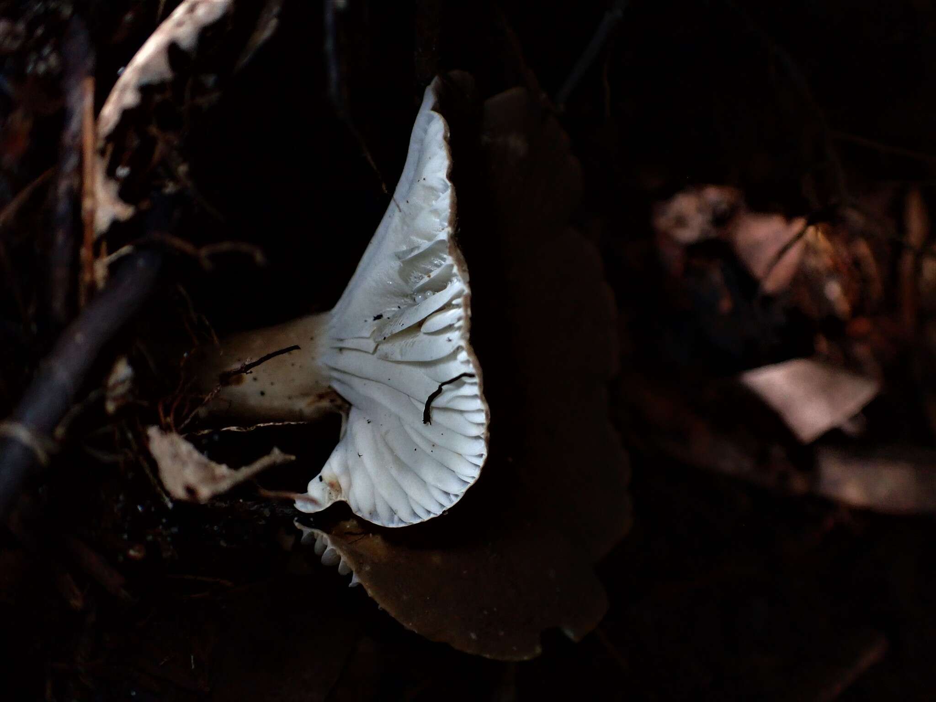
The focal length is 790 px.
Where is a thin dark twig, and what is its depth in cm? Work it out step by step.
Position in the image: (68, 170)
Opposite edges: (57, 322), (80, 18)
Size in pixels = sqrt((80 - 57)^2 + (322 - 18)^2) = 305 px
Physical size ≈ 3.3 cm
Distance from the camera = focal length * physical size / size in pixels = 790 * 3.3 / 305 = 8.5 cm
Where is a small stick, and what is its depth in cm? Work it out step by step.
Position in the image: (255, 364)
Opposite edges: (218, 380), (298, 345)
Size in pixels = sqrt((298 - 218)^2 + (380 - 345)^2) = 87 px
Physical size ≈ 1.1 cm
Distance from the camera = focal length * physical size / size in pixels = 790 * 1.1 / 87 = 10.0 cm
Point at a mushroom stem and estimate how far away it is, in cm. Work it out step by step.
Position in the image: (271, 376)
Opposite edges: (199, 382), (324, 367)
Size in pixels = sqrt((324 - 199)^2 + (382 - 367)^2) = 126 px
Physical size ≈ 1.6 cm
Distance from the camera = focal length * physical size / size in pixels = 790 * 1.6 / 126 = 10.0 cm
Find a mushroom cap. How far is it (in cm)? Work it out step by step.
Position in the image: (535, 416)
Opposite edges: (493, 654), (535, 93)
Size in pixels = sqrt((535 - 493)^2 + (654 - 93)^2) = 563 px
Physical size ≈ 7.9 cm
Distance from the camera = focal length * physical size / size in pixels = 790 * 7.9 / 563 = 11.1 cm
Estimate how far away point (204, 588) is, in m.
0.101
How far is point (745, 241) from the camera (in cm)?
15.0
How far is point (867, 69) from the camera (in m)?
0.154
